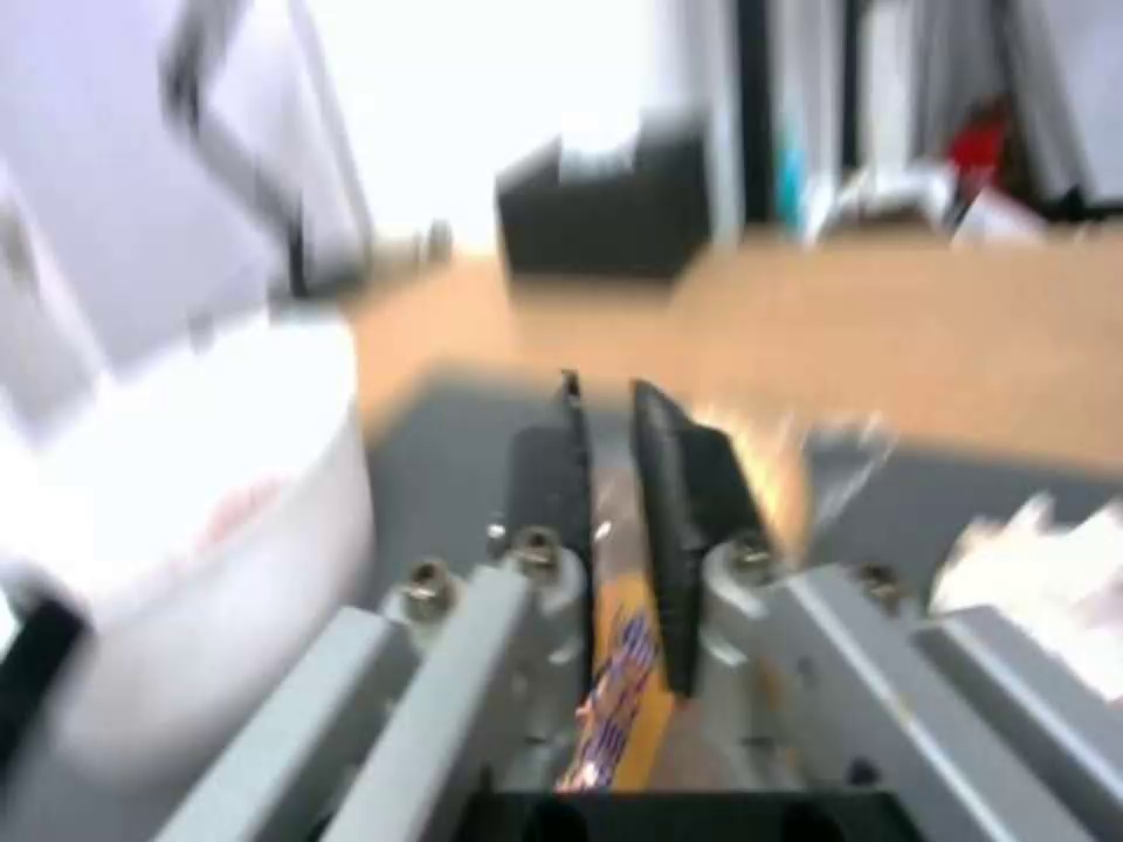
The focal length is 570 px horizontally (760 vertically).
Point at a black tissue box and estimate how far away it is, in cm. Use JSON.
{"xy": [638, 220], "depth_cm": 52.9}
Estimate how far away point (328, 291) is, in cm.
80.6
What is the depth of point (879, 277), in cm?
49.4
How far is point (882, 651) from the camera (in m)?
0.065
